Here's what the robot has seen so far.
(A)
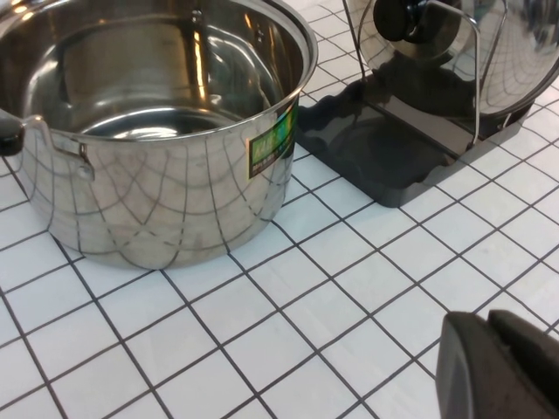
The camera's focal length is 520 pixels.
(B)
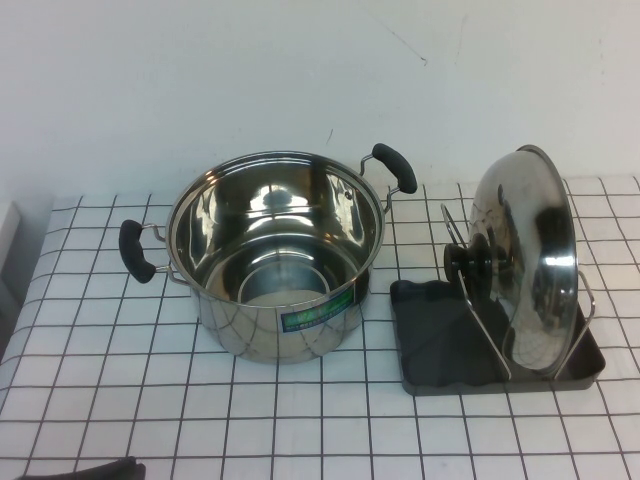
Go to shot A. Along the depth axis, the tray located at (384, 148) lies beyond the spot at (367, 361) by 14.1 centimeters.
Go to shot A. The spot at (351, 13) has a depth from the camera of 46.3 centimeters.
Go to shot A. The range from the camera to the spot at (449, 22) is 38.8 centimeters.
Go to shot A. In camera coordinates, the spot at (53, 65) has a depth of 40.8 centimeters.
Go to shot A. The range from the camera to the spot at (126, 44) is 44.5 centimeters.
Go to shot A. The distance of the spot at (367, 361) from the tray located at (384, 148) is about 21.1 centimeters.
